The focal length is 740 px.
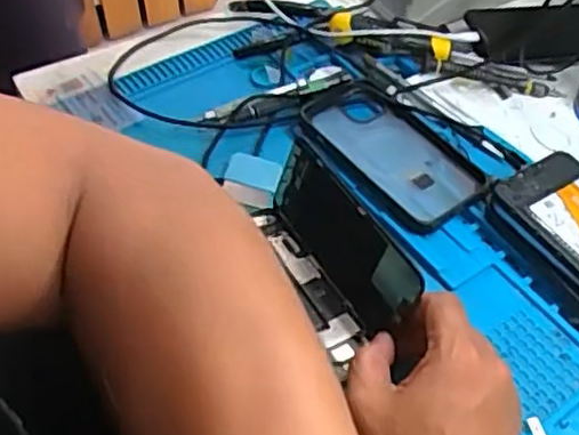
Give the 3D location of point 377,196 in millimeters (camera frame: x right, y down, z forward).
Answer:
(64, -15, 531)

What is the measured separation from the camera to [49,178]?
0.31 m

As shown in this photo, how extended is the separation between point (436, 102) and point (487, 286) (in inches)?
6.95

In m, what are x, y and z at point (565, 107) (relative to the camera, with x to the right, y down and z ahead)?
(0.240, -0.096, 0.628)

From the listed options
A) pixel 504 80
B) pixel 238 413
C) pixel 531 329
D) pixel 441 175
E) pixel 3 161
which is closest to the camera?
pixel 238 413

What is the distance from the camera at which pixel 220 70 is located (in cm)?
66.3

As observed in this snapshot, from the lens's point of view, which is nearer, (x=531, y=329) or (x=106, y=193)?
(x=106, y=193)

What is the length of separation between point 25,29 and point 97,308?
30.08 inches

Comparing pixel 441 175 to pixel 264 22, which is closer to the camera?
pixel 441 175

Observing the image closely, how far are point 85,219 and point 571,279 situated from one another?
1.060 ft

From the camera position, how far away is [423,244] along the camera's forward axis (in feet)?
1.68

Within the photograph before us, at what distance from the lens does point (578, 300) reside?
0.47 m

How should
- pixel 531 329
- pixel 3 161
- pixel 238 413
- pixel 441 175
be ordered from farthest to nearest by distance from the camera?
pixel 441 175 > pixel 531 329 > pixel 3 161 > pixel 238 413

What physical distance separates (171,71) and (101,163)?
0.36 metres

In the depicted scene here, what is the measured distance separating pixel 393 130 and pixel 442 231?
4.18 inches

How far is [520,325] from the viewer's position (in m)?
0.48

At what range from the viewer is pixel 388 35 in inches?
25.05

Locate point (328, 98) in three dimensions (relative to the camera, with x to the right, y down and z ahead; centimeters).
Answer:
(3.2, -9.8, 60.9)

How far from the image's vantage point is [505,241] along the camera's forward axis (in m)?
0.52

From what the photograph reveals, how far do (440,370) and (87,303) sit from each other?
0.18 metres

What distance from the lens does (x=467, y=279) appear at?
1.638ft

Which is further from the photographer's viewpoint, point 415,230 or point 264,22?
point 264,22

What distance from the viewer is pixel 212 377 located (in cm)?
25.6
